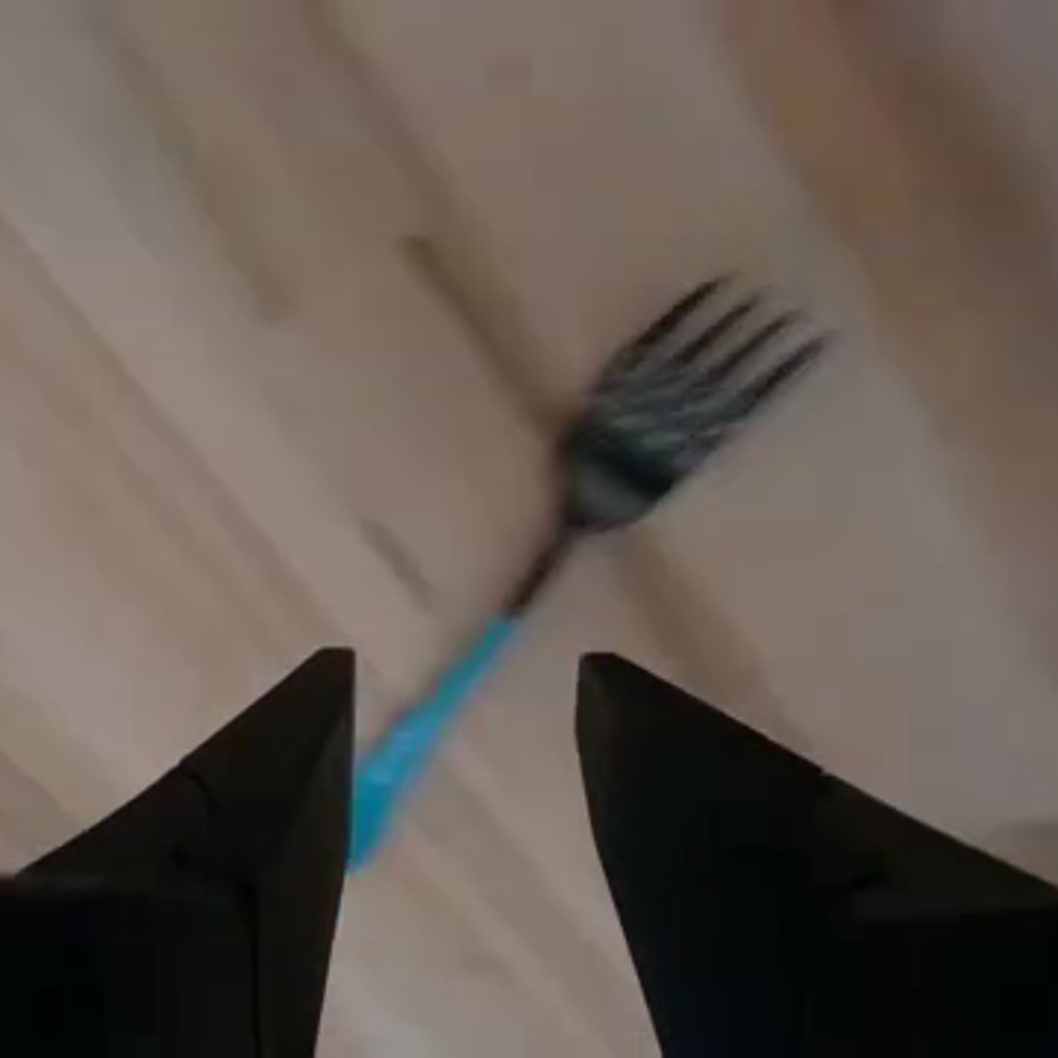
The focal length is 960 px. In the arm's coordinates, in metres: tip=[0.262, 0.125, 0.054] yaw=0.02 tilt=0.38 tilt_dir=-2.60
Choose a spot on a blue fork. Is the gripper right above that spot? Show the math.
Blue fork: pixel (583, 515)
Where the gripper would land: (583, 467)
Gap right in the picture ≈ 0.001 m
Gap up in the picture ≈ -0.009 m
Picture right, in the arm's axes = (cos(yaw), sin(yaw)) = (cos(0.02), sin(0.02)) = (1.000, 0.020)
Picture up, in the arm's axes = (-sin(yaw), cos(yaw)) = (-0.020, 1.000)
Move = gap right * picture right + gap up * picture up = 0.001 * (1.000, 0.020) + (-0.009) * (-0.020, 1.000) = (0.001, -0.009) m
New position = tip + move = (0.262, 0.125) + (0.001, -0.009) = (0.263, 0.116) m
Length of the move = sqrt(0.001^2 + (-0.009)^2) = 0.009 m
Lined up (within 0.02 m)? 0.009 < 0.02, so yes
